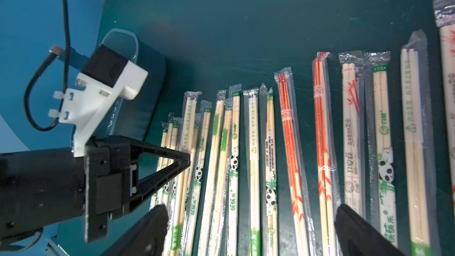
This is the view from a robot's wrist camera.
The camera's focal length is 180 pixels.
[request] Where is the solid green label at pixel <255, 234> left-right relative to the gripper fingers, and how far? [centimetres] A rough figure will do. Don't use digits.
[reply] Right one centimetre
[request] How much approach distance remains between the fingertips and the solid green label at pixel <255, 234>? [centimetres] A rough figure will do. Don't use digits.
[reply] Seven centimetres
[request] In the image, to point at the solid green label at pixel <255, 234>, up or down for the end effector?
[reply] Down
